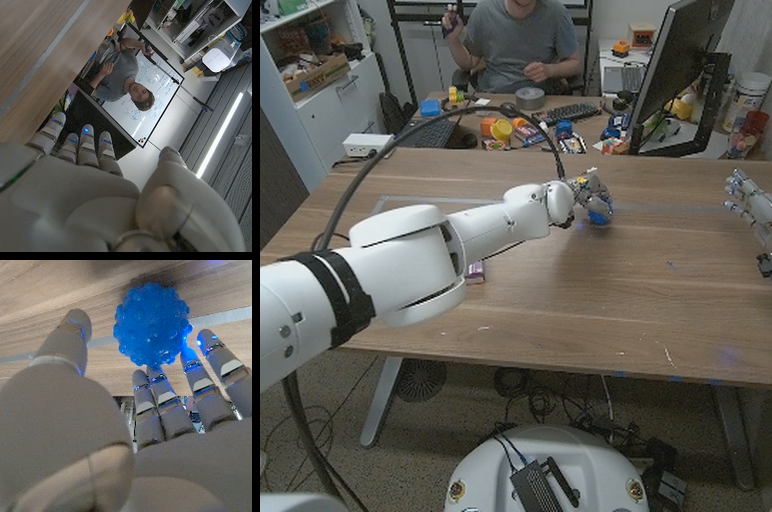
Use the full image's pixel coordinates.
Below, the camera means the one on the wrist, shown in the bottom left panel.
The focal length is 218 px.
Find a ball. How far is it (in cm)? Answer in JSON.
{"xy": [152, 323], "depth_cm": 16.5}
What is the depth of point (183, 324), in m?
0.169
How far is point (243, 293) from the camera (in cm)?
18.7
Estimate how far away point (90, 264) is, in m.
0.181
